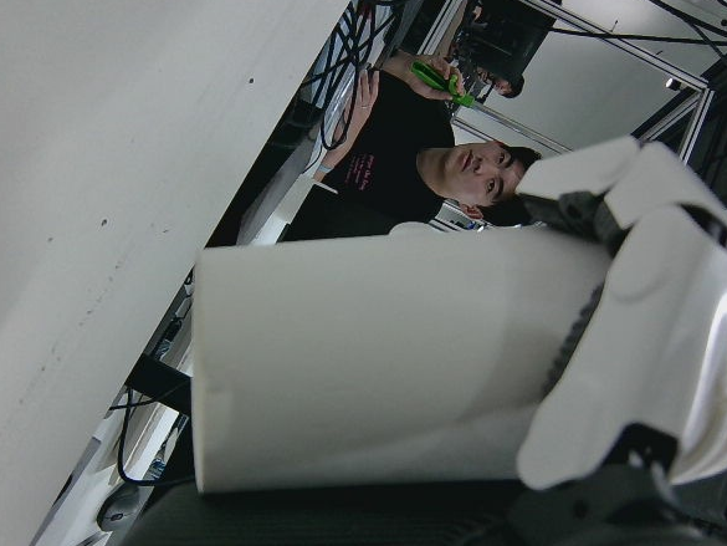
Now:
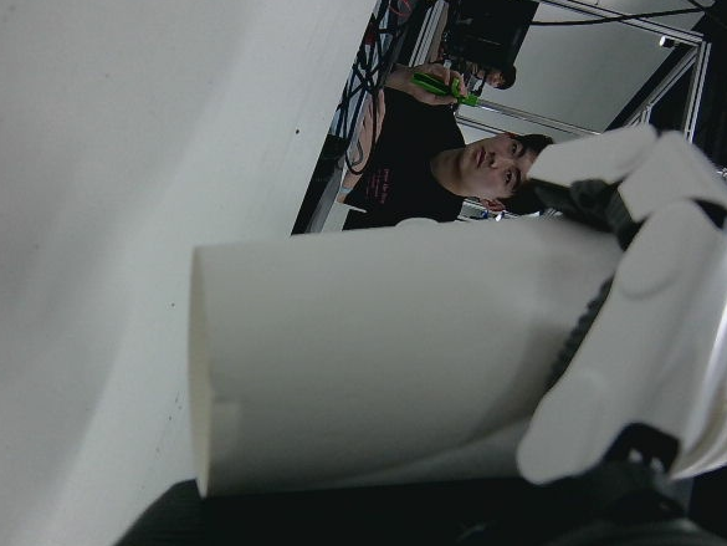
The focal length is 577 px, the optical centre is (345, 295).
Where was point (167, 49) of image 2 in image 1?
out of view
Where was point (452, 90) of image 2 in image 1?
[450, 86]
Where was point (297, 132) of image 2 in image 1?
[251, 81]
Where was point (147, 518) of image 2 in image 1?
on the gripper
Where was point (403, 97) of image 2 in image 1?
[400, 85]
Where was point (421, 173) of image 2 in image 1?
[406, 166]
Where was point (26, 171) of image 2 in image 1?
out of view
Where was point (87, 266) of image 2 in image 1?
out of view
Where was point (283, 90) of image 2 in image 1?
[235, 27]
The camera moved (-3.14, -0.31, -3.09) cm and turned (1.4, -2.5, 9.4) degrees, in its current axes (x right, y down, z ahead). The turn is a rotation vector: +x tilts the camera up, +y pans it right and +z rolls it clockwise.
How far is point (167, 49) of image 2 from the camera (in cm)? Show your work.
Same point in image 1: out of view, so can't triangulate
Depth: about 20.4 cm
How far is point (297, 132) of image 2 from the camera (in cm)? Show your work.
Same point in image 1: (251, 81)
Lens distortion: small
Corrected for the turn = (251, 81) rotated by (-1.4, 2.5, -9.4) degrees = (245, 114)
Parallax in x = 245 - 297 = -52 px
Pixels from centre = 245 - 345 = -100 px
Depth = (focal length * move right - pixels from centre * move ahead) / parallax = (577 * (-3.14) - (-100) * (-3.09)) / (-52) = (-1811.78 - 309) / (-52) = -2120.78 / (-52) = 40.8 cm
